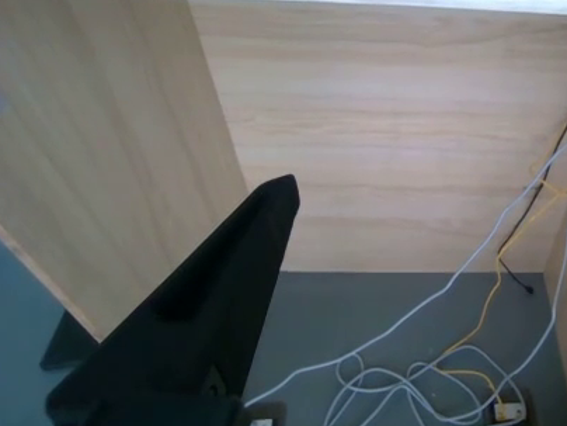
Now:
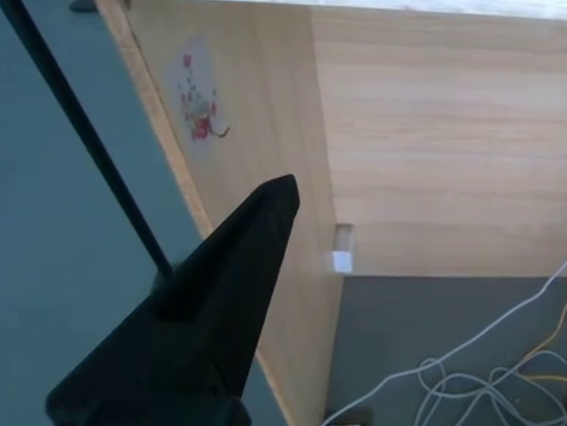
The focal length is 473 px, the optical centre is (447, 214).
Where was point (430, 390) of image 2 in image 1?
[345, 384]
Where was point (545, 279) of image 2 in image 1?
[475, 274]
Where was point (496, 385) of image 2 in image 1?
[412, 380]
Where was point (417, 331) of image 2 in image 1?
[340, 324]
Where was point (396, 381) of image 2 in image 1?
[313, 374]
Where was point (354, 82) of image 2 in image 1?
[246, 76]
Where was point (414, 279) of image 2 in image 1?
[344, 273]
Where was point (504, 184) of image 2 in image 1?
[416, 178]
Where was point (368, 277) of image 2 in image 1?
[291, 273]
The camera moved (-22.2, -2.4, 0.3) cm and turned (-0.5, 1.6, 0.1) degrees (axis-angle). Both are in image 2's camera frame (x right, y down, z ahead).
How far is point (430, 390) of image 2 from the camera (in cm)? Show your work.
Same point in image 1: (345, 384)
Lens distortion: small
Corrected for the turn = (345, 384) rotated by (0.5, -1.6, -0.1) degrees = (332, 381)
Disparity in x = 332 - 430 = -98 px
Pixels from centre = 332 - 447 = -115 px
Depth = (focal length * move right - pixels from centre * move ahead) / disparity = (473 * (-22.2) - (-115) * 0.3) / (-98) = (-10500.6 - (-34.5)) / (-98) = -10466.1 / (-98) = 106.8 cm
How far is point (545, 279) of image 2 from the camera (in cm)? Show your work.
Same point in image 1: (475, 274)
Lens distortion: small
Corrected for the turn = (475, 274) rotated by (0.5, -1.6, -0.1) degrees = (462, 270)
Disparity in x = 462 - 545 = -83 px
Pixels from centre = 462 - 447 = 15 px
Depth = (focal length * move right - pixels from centre * move ahead) / disparity = (473 * (-22.2) - 15 * 0.3) / (-83) = (-10500.6 - 4.5) / (-83) = -10505.1 / (-83) = 126.6 cm
